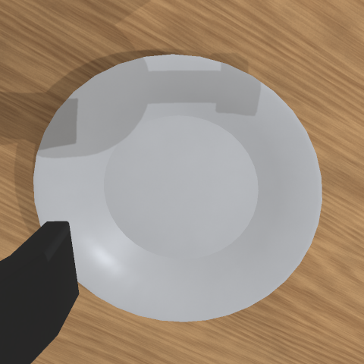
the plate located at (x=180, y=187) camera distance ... 13 inches
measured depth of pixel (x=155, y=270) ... 13 inches
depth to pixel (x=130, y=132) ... 12 inches
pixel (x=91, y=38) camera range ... 12 inches
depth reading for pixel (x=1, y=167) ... 13 inches
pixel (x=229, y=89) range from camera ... 11 inches
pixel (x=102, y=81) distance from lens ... 11 inches
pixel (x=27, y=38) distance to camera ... 12 inches
